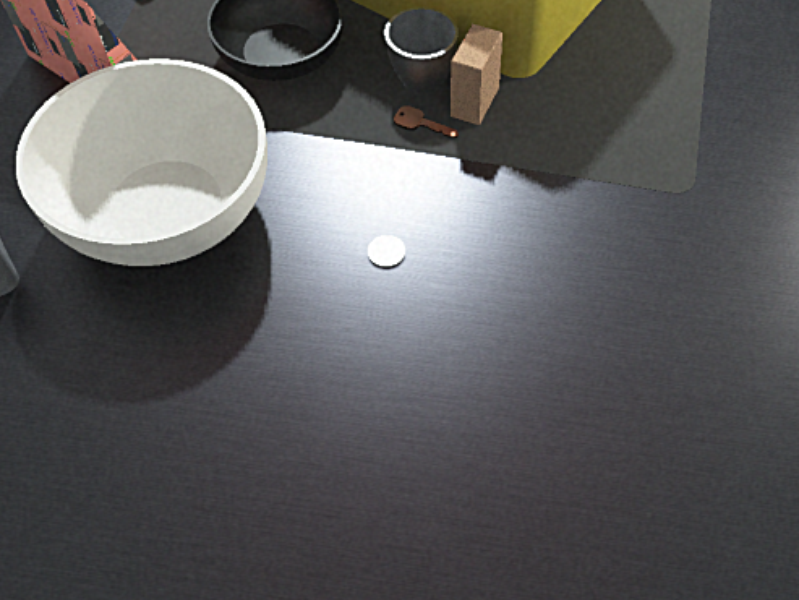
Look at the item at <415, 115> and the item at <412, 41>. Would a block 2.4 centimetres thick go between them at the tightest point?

No.

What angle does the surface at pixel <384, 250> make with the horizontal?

0°.

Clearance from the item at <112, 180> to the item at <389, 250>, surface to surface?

7.8 centimetres.

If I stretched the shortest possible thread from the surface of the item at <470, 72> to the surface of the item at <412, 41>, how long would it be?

0.8 centimetres.

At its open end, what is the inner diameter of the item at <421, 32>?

4.8 centimetres.

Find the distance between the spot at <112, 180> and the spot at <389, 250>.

19.9 centimetres.

